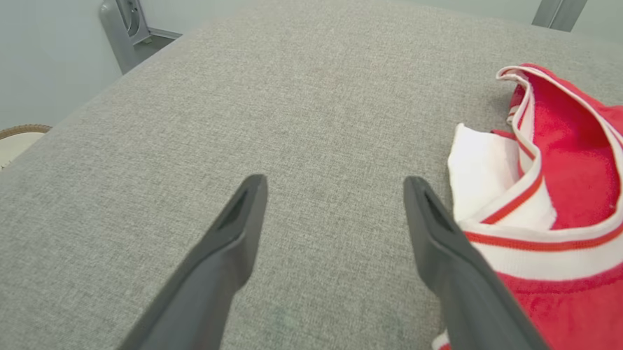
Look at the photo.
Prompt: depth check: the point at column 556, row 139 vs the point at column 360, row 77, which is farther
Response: The point at column 360, row 77.

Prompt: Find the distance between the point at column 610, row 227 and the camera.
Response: Approximately 12.9cm.

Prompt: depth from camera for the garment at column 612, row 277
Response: Approximately 12.1cm.

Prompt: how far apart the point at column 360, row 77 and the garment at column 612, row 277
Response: Approximately 19.5cm.

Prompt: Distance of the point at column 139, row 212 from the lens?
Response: Approximately 18.3cm.

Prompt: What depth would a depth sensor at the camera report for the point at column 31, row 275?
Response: Approximately 16.4cm.

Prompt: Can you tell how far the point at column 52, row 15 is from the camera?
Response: Approximately 56.8cm.

